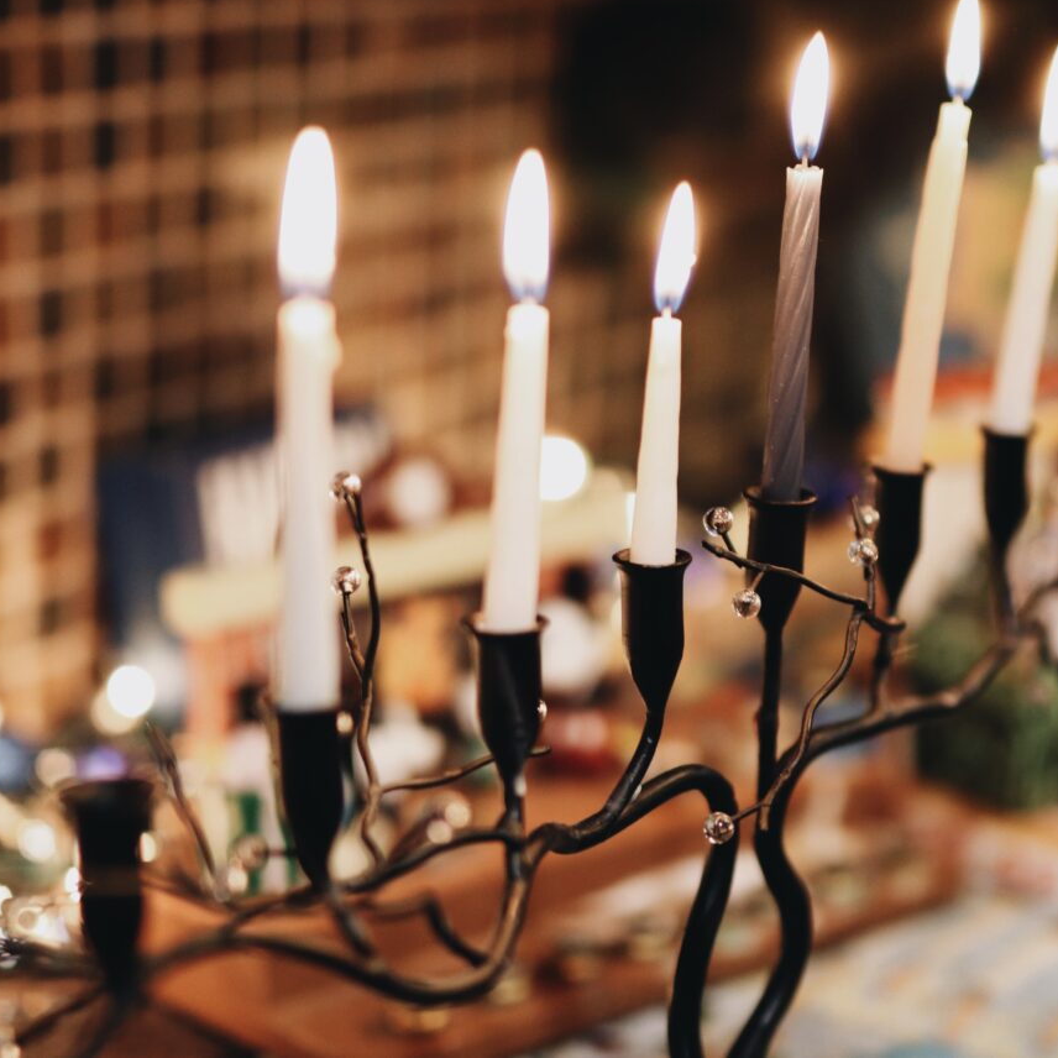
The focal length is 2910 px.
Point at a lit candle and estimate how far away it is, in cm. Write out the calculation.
Pixel: (307, 430)
Edge pixels: (307, 127), (307, 710)
Apparent size = 710 − 127 = 583 px
True size ≈ 10.0 cm
Depth = focal length × true size / apparent size = 2910 × 10.0 / 583 = 49.9 cm
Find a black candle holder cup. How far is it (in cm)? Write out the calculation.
Pixel: (111, 870)
Edge pixels: (108, 781), (118, 993)
Apparent size = √((118 − 108)² + (993 − 781)²) = 212 px
True size ≈ 4.1 cm
Depth = focal length × true size / apparent size = 2910 × 4.1 / 212 = 56.3 cm
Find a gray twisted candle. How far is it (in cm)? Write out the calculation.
Pixel: (796, 284)
Edge pixels: (780, 498), (815, 36)
Apparent size = √((815 − 780)² + (498 − 36)²) = 463 px
True size ≈ 9.4 cm
Depth = focal length × true size / apparent size = 2910 × 9.4 / 463 = 59.1 cm
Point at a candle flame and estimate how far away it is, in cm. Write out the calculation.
Pixel: (307, 216)
Edge pixels: (303, 292), (313, 127)
Apparent size = √((313 − 303)² + (292 − 127)²) = 165 px
True size ≈ 2.8 cm
Depth = focal length × true size / apparent size = 2910 × 2.8 / 165 = 49.4 cm
